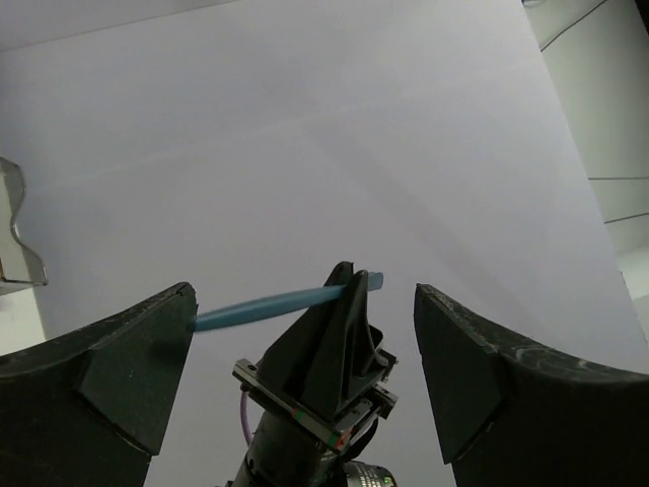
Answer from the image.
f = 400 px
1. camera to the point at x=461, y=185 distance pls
70.2 cm.
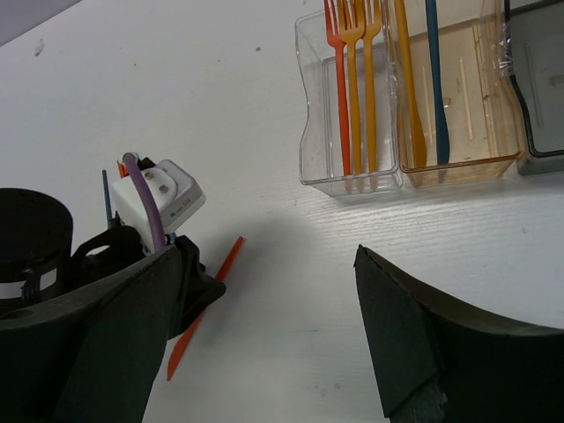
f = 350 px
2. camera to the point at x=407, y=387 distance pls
8.8 cm.
